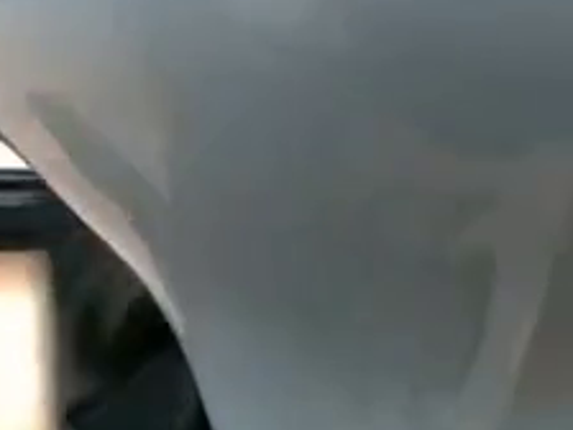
distant one of the surface at [175, 380], the surface at [512, 249]:
surface at [175, 380]
viewer distance to the surface at [484, 29] (meters):
0.043
which farther the surface at [90, 349] vs the surface at [528, 390]:
surface at [90, 349]
distance between the surface at [484, 29] and the surface at [512, 249] (meters):
0.016
straight-line distance the surface at [410, 90] to the surface at [129, 139] (meters):
0.019
camera depth of the surface at [410, 90] (meters):
0.045
